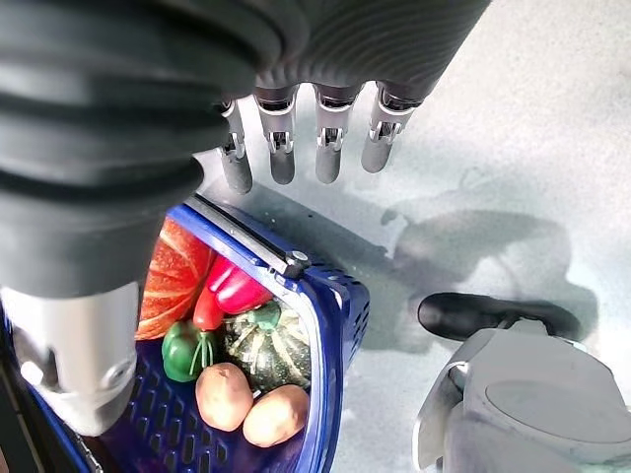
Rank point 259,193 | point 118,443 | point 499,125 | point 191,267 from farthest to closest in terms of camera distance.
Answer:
point 259,193, point 499,125, point 191,267, point 118,443

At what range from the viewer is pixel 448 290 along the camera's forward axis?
1.852ft

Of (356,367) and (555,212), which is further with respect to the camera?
(356,367)

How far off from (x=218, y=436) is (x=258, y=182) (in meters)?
0.51

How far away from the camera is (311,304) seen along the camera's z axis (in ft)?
0.74

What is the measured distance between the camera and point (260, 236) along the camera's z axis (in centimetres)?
26.9

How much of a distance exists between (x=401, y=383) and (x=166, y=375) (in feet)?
1.38

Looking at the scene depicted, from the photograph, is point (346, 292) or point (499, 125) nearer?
point (346, 292)

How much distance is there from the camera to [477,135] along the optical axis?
1.807 ft

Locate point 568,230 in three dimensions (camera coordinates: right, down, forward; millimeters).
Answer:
(431, -34, 503)

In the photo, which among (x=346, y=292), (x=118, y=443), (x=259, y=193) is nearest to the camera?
(x=346, y=292)

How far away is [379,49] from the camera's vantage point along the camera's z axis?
72 millimetres

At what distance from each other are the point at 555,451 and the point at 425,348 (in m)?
0.44

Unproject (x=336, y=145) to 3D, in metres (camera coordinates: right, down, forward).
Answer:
(0.020, -0.058, 0.170)

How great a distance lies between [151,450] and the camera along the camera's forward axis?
0.37m

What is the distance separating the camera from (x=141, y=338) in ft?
1.51

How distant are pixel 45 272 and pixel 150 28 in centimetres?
3.8

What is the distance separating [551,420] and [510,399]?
23 millimetres

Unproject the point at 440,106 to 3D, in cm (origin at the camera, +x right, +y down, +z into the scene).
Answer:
(25.5, -26.4, 57.3)

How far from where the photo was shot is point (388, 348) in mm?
605

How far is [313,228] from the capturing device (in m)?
0.66

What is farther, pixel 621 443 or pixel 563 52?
pixel 563 52

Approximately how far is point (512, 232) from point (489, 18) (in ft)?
1.24
